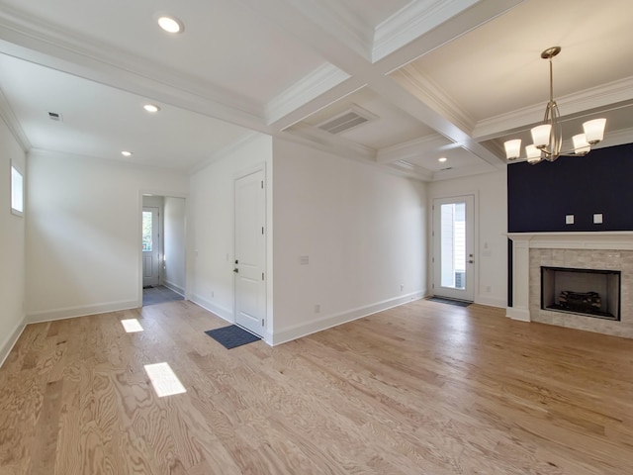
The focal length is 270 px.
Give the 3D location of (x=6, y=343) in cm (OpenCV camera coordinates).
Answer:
(-368, 126, 324)

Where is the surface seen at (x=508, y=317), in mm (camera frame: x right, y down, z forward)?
(3385, 1401, 4809)

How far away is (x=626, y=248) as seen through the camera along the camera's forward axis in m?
3.91

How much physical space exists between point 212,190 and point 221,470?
14.3 ft

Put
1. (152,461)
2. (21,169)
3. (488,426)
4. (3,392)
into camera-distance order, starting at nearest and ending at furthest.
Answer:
(152,461)
(488,426)
(3,392)
(21,169)

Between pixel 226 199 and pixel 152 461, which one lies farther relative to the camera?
pixel 226 199

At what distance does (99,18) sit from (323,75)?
1.69 meters

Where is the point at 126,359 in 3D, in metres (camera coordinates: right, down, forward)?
(-2.21, 1.42, 3.17)

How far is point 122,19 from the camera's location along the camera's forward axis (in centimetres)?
192

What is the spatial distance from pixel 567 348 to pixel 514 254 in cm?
181

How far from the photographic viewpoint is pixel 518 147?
3.03m

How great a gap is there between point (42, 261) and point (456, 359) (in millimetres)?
6411

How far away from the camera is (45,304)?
4.55m

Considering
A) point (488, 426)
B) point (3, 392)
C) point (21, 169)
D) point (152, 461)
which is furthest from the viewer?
point (21, 169)

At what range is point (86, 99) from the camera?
9.58 feet

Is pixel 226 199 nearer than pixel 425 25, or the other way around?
pixel 425 25

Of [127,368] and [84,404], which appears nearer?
[84,404]

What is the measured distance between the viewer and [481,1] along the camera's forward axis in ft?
5.24

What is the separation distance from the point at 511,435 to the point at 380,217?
3725 millimetres

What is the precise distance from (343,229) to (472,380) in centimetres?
261

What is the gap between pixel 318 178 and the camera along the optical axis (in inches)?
162

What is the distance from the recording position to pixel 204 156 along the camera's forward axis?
4895 mm

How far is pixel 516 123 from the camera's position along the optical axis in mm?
3395
